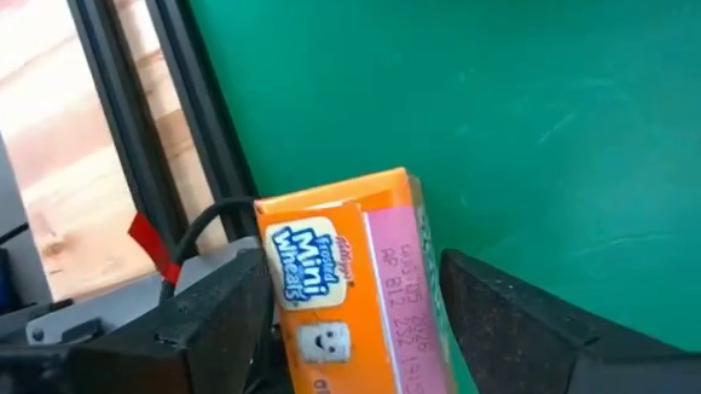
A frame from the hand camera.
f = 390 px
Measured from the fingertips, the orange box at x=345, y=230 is 0.02 metres away.
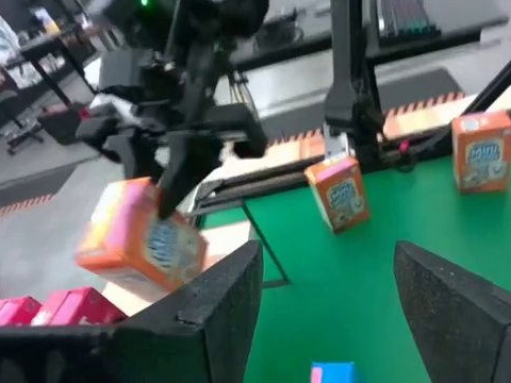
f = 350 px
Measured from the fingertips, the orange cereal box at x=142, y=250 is 0.21 metres away.
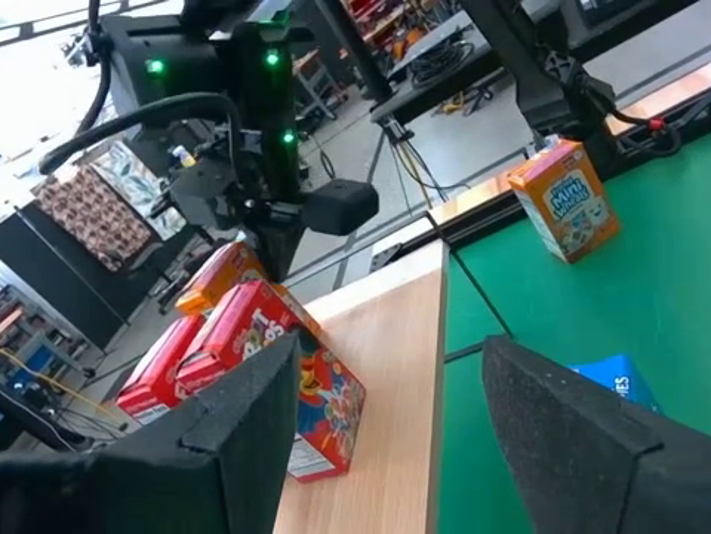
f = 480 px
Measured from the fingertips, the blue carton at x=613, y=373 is 0.22 metres away.
